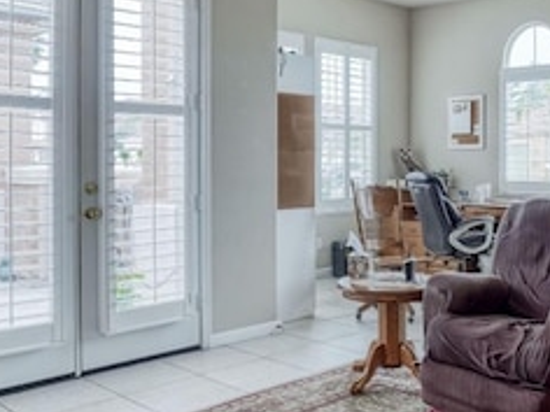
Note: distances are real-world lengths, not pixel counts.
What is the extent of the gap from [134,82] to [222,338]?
168cm

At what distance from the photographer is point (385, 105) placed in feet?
25.2

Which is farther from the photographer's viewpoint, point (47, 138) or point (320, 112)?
point (320, 112)

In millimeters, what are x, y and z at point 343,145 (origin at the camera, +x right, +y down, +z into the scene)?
(746, -637, 7334)

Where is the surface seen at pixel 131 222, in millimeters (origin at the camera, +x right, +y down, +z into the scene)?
(-760, 82, 4253)

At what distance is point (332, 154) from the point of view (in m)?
7.25

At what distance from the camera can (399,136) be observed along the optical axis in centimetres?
784

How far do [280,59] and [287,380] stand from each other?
7.88 feet

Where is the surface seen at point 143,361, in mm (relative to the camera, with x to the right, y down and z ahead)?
(-713, 898, 4420)

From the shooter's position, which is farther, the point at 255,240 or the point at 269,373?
the point at 255,240

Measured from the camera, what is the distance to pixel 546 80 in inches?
258

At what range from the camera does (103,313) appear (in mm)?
4186

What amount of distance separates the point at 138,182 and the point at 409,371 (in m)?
1.86

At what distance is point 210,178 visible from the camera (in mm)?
4585

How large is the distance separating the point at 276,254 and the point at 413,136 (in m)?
3.44

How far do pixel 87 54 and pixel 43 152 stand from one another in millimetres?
578

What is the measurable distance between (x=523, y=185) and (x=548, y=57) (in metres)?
1.33

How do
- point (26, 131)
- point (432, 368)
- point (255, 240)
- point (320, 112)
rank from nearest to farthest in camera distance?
point (432, 368) → point (26, 131) → point (255, 240) → point (320, 112)

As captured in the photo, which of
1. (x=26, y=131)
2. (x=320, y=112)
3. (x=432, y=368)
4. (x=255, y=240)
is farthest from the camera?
(x=320, y=112)

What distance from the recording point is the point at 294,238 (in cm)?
521

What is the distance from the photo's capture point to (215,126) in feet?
15.1

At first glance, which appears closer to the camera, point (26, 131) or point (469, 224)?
point (26, 131)

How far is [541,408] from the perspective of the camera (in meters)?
2.68
